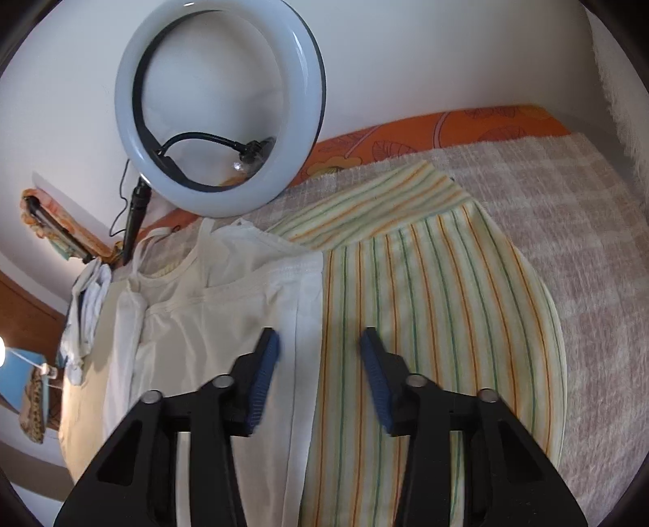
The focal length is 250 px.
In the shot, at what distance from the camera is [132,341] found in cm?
20.4

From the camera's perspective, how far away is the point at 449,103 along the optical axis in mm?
187

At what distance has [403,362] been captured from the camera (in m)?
0.09

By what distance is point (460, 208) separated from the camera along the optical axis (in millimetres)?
128

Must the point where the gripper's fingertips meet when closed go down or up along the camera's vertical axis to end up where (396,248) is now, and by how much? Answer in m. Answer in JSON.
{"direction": "up", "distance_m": 0.048}

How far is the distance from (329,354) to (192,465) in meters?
0.09

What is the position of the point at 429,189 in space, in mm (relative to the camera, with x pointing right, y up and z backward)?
(73, 52, -146)

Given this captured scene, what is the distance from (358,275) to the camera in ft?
0.45

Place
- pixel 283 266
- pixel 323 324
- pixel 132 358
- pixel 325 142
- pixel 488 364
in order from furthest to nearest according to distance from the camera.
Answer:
pixel 325 142 → pixel 132 358 → pixel 283 266 → pixel 323 324 → pixel 488 364

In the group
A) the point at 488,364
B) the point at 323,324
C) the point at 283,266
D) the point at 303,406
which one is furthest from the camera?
the point at 283,266

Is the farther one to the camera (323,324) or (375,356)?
(323,324)

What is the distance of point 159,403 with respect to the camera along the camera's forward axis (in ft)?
0.20

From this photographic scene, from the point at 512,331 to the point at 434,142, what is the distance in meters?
0.17

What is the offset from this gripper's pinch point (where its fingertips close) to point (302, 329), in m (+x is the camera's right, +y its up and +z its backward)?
(-0.009, 0.005, -0.002)

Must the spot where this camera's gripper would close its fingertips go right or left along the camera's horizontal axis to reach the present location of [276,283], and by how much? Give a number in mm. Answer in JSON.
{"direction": "left", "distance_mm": 26}

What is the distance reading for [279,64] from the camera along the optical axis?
122mm

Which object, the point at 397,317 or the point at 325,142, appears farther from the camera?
the point at 325,142

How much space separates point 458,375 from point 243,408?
3.43 inches

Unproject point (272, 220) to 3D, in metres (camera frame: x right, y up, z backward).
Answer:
(-0.037, 0.041, -0.204)

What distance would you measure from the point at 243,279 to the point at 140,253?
242mm

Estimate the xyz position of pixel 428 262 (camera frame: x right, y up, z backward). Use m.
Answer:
(0.058, 0.004, -0.124)

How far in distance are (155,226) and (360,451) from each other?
1.440 ft

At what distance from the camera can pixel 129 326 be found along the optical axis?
0.711 feet

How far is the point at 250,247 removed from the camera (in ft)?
0.59

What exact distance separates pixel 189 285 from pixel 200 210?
0.09 meters

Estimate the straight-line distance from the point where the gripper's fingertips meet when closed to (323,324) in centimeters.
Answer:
0.8

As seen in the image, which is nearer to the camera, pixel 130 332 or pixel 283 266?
pixel 283 266
